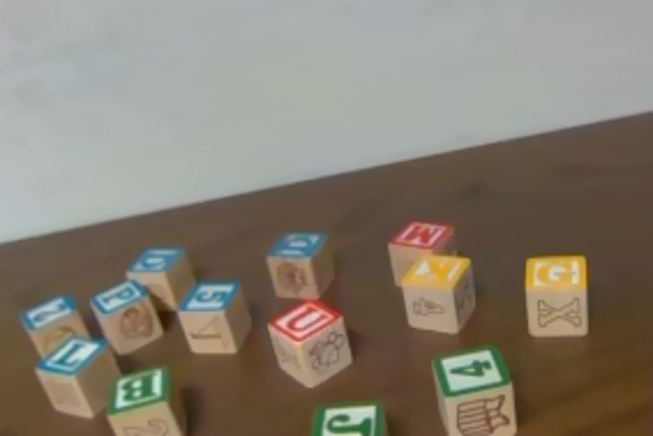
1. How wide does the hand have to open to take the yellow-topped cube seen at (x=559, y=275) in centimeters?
2.9
